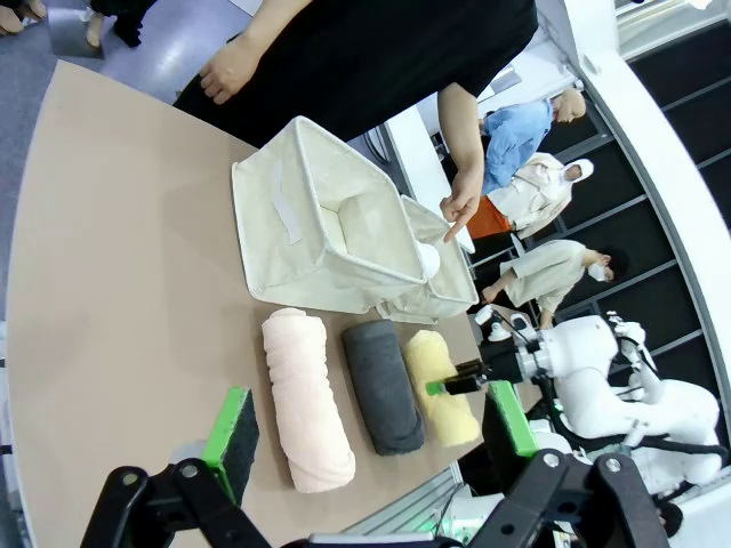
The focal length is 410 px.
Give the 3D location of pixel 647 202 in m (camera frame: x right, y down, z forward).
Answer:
(2.851, -0.787, 3.449)

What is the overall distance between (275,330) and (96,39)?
1.798 metres

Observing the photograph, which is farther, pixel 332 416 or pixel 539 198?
pixel 539 198

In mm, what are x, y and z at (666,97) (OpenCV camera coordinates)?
(3174, -1923, 3215)

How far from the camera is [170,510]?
0.085 m

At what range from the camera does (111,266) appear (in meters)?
0.356

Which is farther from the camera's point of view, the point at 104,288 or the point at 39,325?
the point at 104,288

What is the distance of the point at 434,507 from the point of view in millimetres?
940

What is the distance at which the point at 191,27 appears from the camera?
6.793 ft

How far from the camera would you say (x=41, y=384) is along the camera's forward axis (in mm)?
254

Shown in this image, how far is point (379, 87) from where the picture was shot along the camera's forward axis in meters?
0.660

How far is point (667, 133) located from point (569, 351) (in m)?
4.067

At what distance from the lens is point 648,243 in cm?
345.0

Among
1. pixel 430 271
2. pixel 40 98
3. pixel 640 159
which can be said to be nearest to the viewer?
pixel 430 271

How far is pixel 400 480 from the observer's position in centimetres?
61.5

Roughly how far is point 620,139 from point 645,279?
4.789ft

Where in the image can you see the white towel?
(428,260)

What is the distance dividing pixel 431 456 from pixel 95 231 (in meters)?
0.662
